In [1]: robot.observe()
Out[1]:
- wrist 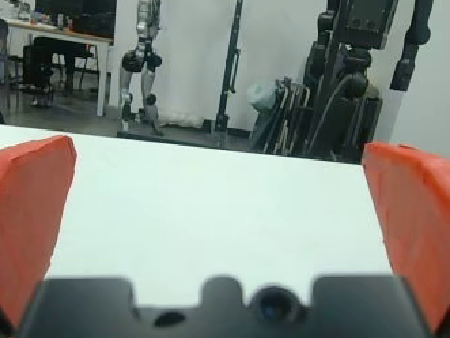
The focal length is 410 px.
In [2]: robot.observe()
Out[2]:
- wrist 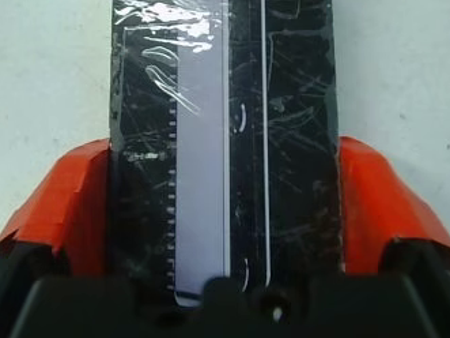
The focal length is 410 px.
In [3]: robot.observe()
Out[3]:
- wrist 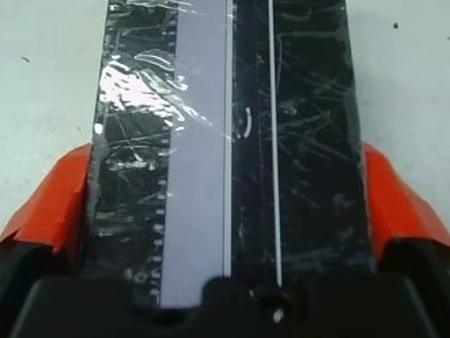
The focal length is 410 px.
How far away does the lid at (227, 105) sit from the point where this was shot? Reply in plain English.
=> The lid at (227, 105) sits about 4.1 inches away.
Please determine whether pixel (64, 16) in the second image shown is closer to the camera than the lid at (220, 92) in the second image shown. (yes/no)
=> No.
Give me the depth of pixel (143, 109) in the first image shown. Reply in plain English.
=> 103.7 inches or so.
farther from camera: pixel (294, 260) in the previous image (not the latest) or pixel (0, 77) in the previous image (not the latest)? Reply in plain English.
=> Pixel (0, 77) in the previous image (not the latest) is more distant.
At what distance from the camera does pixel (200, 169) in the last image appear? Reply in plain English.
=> 3.8 inches or so.
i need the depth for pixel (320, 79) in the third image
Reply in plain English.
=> 4.1 inches from the camera.
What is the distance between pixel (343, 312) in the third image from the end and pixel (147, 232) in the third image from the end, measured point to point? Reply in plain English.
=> It's about 12.7 inches.
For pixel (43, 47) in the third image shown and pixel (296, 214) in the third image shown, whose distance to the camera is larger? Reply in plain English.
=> Pixel (43, 47) in the third image shown is deeper.
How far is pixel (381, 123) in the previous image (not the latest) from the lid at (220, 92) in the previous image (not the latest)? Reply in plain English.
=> Around 1.9 inches.
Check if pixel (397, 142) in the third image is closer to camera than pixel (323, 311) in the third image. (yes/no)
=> No.
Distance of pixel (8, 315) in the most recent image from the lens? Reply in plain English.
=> 2.7 inches.
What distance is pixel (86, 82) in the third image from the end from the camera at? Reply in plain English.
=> Looks like 174.4 inches.
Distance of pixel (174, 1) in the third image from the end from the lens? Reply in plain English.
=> Close to 127.7 inches.
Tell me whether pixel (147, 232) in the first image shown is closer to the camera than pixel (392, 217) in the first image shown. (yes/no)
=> No.
